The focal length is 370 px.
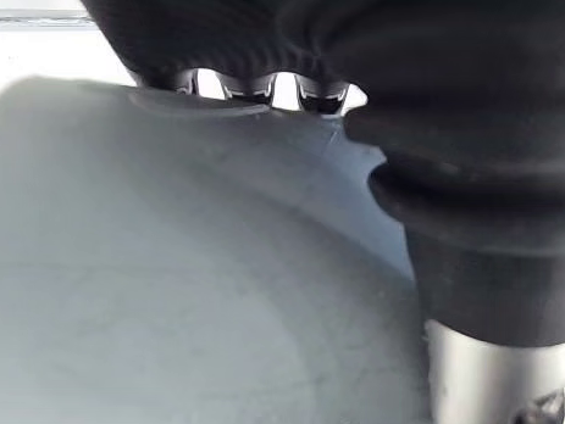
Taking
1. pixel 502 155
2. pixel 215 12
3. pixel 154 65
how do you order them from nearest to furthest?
pixel 502 155, pixel 215 12, pixel 154 65

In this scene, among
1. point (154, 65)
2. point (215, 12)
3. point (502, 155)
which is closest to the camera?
point (502, 155)

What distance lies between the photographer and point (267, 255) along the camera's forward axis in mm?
76

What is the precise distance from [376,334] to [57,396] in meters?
0.061

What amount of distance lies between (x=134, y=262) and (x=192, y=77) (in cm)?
5.4

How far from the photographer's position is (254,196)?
0.261ft

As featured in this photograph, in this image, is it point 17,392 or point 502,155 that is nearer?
point 502,155

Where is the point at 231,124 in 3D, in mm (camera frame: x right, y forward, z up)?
(-11, 87, 20)

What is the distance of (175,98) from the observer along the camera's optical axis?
91 mm

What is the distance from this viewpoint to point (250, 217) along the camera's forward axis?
0.256 feet

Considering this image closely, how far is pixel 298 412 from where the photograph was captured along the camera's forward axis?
77 mm

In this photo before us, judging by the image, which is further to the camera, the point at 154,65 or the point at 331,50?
the point at 154,65

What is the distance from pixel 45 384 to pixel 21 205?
34 mm

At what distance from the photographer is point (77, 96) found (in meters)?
0.088

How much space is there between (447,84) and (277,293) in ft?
0.161

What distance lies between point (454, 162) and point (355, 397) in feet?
0.180

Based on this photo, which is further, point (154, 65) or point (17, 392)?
point (154, 65)

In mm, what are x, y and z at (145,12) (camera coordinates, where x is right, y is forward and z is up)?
(-26, 77, 39)

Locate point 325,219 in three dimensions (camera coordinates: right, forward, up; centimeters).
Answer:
(0.9, 7.9, -0.2)

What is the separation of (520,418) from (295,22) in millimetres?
84

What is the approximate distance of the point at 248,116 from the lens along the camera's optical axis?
0.090 m

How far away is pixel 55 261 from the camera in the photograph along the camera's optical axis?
7.6 cm

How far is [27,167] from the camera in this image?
79 mm
